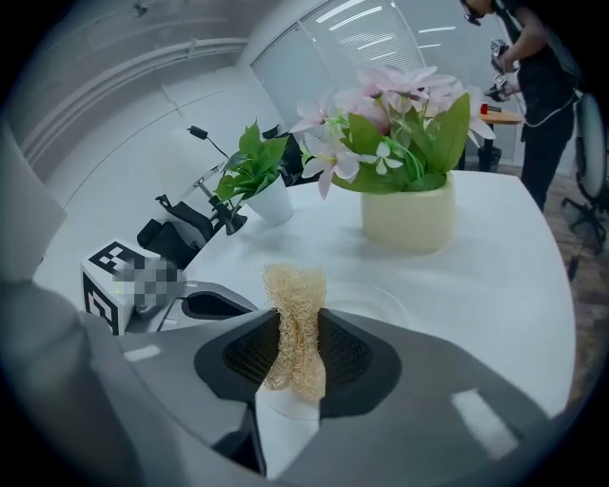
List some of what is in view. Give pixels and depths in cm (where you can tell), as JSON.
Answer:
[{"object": "mesh scrubber", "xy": [292, 313]}, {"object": "clear glass plate", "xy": [381, 302]}, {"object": "flower pot", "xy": [410, 219], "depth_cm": 13.2}]

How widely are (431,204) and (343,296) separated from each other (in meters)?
0.136

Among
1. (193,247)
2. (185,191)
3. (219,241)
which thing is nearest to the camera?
(185,191)

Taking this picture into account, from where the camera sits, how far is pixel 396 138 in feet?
0.334

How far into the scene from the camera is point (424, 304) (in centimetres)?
11.0

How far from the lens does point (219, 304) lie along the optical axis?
150 mm

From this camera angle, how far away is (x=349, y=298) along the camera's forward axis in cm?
15.5

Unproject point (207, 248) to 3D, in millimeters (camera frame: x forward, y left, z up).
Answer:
(489, 362, -33)

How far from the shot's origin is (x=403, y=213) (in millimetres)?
133

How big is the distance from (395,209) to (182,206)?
1.796 meters

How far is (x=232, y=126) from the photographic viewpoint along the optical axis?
63.58 inches

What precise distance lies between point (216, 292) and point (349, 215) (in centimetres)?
24.0

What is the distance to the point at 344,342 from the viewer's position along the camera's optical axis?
0.219 ft

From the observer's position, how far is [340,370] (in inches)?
2.65

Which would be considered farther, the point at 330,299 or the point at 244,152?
the point at 244,152

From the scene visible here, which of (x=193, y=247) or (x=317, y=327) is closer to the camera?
(x=317, y=327)

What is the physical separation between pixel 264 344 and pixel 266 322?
0.047ft

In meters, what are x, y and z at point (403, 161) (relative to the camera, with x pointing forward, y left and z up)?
(0.108, -0.093, 0.073)
